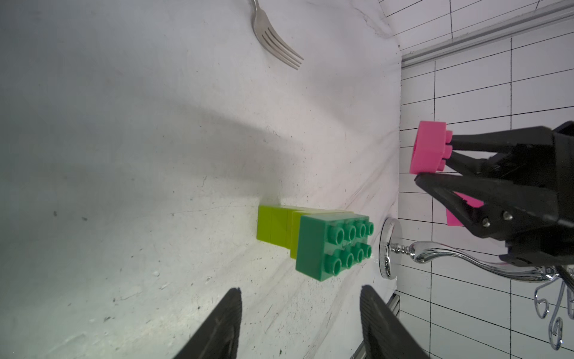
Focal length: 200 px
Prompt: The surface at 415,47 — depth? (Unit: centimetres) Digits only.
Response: 61.7

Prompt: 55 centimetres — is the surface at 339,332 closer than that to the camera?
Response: Yep

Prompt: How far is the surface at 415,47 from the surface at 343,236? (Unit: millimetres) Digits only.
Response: 724

